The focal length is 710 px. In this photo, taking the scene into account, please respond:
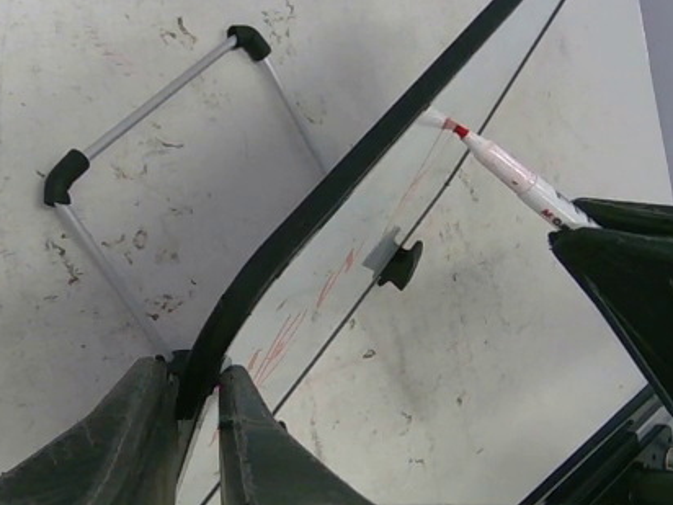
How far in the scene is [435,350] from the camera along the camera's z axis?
47.2 centimetres

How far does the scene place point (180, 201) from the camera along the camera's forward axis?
334 mm

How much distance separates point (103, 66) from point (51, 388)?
0.144 meters

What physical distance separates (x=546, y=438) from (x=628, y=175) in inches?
11.18

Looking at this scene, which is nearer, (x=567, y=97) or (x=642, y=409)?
(x=567, y=97)

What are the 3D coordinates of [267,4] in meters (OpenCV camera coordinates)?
(-0.039, -0.134, 0.390)

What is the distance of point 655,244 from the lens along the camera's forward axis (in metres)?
0.256

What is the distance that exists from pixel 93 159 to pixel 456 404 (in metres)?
0.296

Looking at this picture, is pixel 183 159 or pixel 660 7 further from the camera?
pixel 660 7

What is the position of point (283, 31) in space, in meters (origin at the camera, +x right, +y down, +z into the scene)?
(-0.031, -0.121, 0.397)

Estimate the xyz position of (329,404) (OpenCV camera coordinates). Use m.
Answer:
(-0.005, 0.085, 0.395)

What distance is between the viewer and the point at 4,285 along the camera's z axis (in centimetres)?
26.4

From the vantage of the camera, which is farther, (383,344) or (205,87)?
(383,344)

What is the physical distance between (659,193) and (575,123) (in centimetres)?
17.9

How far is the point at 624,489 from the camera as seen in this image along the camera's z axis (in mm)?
625

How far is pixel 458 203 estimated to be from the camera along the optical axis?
50.6cm

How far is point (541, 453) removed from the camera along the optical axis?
1.840 ft

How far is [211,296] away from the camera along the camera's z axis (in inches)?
13.45

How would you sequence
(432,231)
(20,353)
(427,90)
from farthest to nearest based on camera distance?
(432,231), (20,353), (427,90)

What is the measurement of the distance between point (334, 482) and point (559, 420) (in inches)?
21.32

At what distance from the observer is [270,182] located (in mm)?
378

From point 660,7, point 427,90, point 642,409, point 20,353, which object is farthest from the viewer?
point 660,7

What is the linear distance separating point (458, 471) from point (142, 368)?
1.271ft
